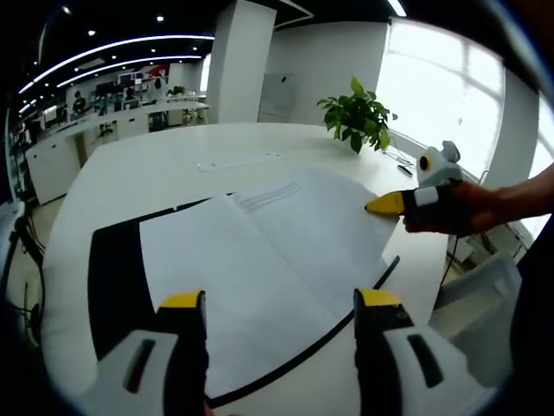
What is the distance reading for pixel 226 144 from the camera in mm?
652

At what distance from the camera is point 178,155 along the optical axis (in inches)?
20.60

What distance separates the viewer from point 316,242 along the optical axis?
289 mm

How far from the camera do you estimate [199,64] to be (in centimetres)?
495.2

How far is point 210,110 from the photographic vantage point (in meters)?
2.54

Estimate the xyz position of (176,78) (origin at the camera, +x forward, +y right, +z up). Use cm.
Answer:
(477.7, -367.7, 472.0)

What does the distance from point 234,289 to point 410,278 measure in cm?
29.7

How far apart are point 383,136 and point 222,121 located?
2.43 metres

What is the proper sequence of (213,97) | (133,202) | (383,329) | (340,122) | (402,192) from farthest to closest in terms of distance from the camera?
1. (213,97)
2. (340,122)
3. (133,202)
4. (402,192)
5. (383,329)

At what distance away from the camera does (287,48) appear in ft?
8.09

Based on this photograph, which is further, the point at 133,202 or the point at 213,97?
the point at 213,97

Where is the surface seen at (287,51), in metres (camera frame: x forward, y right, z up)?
(2.486, 0.181, 2.848)

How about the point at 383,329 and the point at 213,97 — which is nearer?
the point at 383,329

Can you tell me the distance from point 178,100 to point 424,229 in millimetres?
5137

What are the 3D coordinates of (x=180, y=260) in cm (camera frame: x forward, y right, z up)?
(22.5, -13.4, -7.3)

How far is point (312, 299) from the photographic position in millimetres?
206

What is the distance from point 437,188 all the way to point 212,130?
2.994 feet

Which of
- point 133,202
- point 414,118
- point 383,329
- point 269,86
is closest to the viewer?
point 383,329

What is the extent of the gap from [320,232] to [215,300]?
7.88 inches

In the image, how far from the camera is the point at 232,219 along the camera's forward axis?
30.7 cm

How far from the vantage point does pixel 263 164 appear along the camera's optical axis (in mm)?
539

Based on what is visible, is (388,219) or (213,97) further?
(213,97)

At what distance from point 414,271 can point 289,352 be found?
274 millimetres
